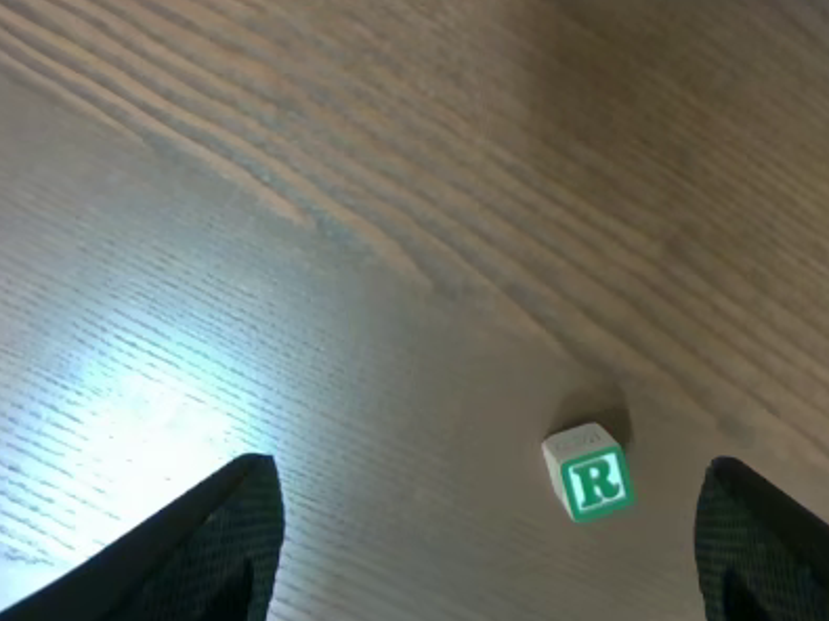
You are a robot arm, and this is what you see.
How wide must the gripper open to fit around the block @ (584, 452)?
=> The block @ (584, 452): about 3.4 centimetres.
